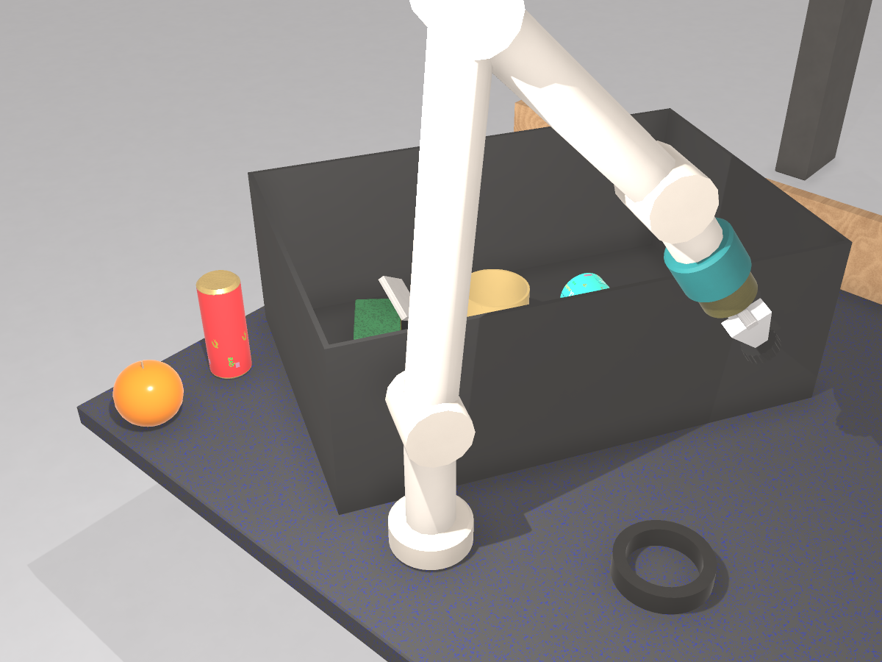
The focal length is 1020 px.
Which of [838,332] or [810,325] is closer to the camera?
[810,325]

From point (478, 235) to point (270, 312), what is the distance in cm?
31.6

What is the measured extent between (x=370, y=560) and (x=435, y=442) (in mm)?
180

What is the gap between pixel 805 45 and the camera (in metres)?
3.129

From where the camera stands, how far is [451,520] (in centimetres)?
102.3

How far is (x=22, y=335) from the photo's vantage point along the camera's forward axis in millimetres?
2629

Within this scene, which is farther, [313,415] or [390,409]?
[313,415]

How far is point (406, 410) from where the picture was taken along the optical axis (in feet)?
3.073

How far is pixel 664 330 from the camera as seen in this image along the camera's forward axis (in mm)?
1103

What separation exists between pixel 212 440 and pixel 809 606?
0.672 metres

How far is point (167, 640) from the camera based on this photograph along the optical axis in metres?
1.843

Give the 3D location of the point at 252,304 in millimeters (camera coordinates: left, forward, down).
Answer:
(509, 2743, -70)

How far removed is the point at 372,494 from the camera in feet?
3.580

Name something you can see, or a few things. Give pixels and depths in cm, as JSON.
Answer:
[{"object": "can", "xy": [224, 324], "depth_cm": 123.5}]

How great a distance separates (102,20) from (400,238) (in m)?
3.862

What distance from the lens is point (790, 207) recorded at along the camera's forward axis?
1209mm

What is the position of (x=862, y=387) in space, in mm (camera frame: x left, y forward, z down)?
(-526, 1268, 70)

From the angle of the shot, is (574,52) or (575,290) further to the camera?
(574,52)
